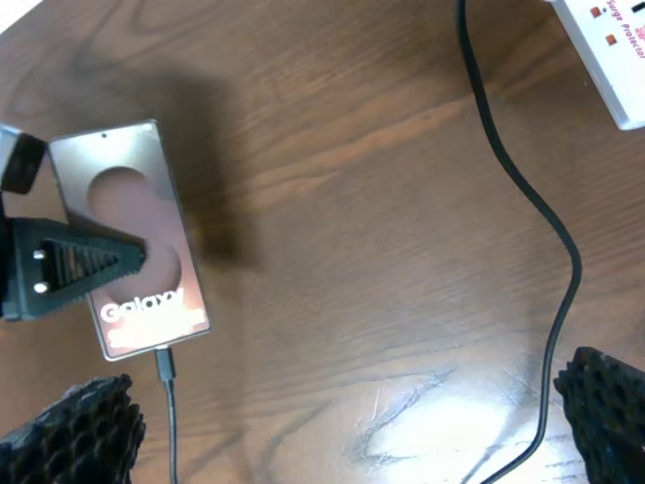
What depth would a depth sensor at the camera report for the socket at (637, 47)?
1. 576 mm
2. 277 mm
2
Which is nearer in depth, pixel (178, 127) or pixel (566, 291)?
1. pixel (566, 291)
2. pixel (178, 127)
1
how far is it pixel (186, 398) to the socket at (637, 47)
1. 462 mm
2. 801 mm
1
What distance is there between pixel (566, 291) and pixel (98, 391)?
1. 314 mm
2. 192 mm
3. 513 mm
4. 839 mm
1
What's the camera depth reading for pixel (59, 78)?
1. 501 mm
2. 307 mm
1
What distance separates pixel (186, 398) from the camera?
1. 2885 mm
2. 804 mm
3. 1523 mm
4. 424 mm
4
